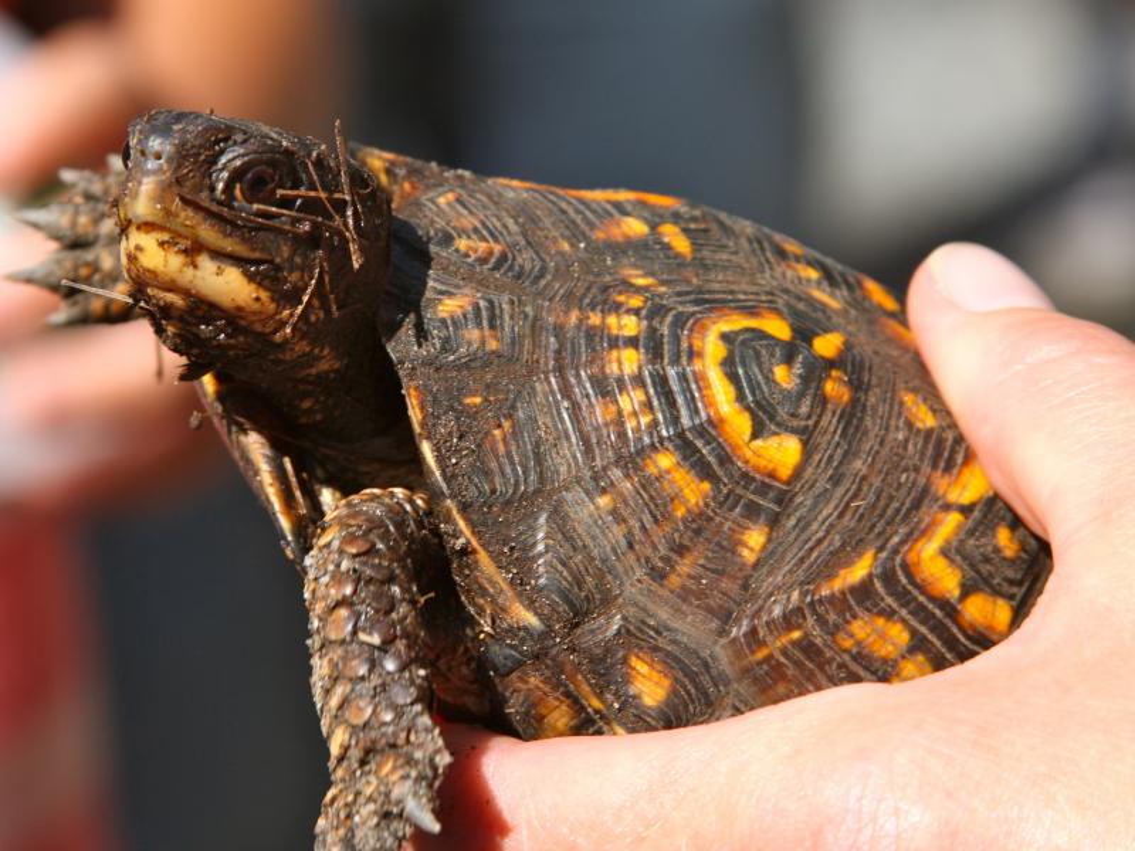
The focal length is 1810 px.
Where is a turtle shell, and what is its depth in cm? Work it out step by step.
Location: (680, 455)
Edges: (356, 155), (969, 654)
Apparent size = √((969 − 356)² + (654 − 155)²) = 790 px
True size ≈ 9.3 cm
Depth = focal length × true size ÷ apparent size = 1810 × 9.3 ÷ 790 = 21.3 cm
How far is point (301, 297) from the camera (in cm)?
20.6
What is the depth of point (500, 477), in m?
0.208
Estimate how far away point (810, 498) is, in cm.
21.3
